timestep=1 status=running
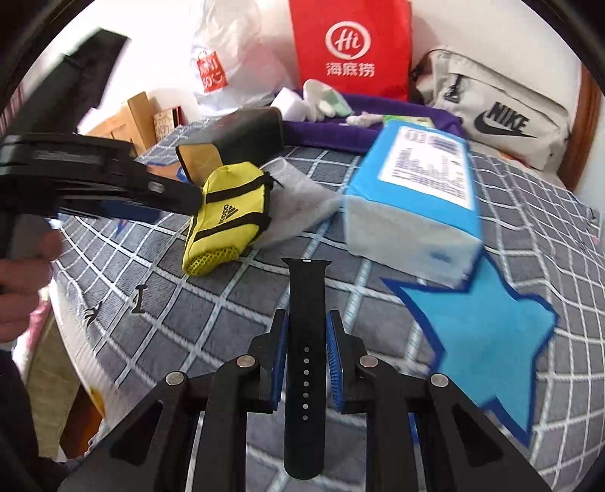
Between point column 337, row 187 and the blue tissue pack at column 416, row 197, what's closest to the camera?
The blue tissue pack at column 416, row 197 is closer to the camera.
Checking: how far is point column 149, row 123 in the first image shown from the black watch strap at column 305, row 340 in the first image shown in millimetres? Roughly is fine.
I get 1055 millimeters.
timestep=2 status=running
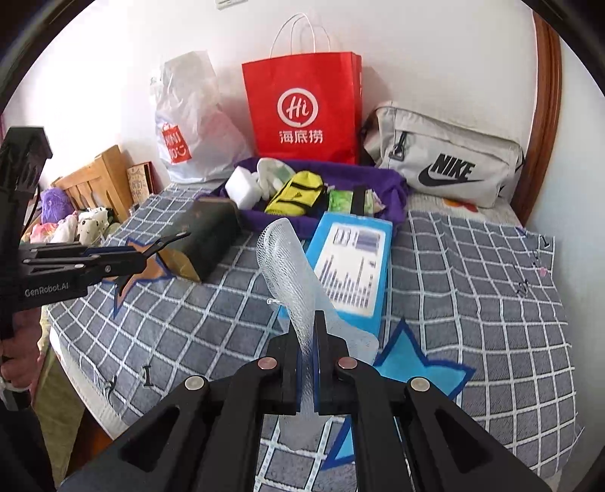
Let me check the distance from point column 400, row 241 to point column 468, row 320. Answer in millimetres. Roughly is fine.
Close to 155 millimeters.
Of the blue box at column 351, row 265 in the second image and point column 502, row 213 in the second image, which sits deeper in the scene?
The more distant is point column 502, row 213 in the second image.
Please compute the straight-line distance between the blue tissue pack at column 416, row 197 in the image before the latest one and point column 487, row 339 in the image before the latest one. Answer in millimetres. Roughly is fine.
That's roughly 107 millimeters.
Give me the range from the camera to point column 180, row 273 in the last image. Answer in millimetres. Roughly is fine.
Looks like 300 millimeters.
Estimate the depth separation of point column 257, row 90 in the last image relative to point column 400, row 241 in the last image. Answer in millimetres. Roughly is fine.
About 56 millimeters further away.
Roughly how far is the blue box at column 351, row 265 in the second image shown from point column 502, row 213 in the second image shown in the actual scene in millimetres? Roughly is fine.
The distance is about 445 millimeters.
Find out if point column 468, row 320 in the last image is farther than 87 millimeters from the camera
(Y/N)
Y
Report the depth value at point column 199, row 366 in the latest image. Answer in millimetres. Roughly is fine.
It's 213 millimeters away.
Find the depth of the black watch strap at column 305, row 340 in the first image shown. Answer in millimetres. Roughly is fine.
I'd say 113 millimeters.
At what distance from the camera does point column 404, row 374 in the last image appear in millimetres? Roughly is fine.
I'd say 193 millimeters.
